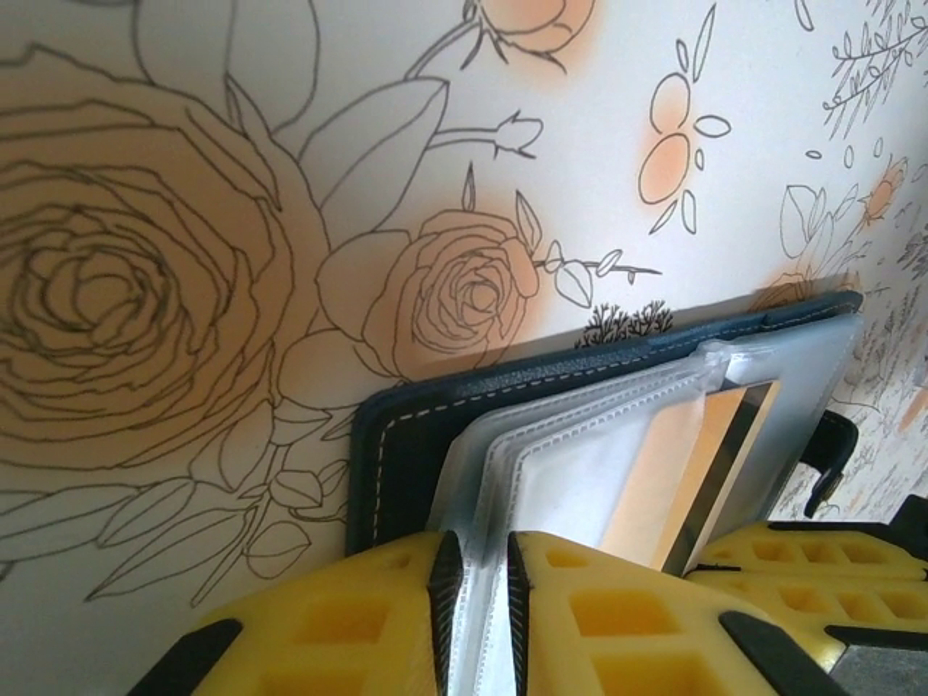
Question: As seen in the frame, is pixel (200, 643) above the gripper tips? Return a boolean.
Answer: false

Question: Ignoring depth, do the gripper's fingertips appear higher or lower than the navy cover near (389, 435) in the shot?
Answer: lower

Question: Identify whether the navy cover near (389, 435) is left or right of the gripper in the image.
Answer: left

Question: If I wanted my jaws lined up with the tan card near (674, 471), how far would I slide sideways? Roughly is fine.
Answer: right by 4 centimetres

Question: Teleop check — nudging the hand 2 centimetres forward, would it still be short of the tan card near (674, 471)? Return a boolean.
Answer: true

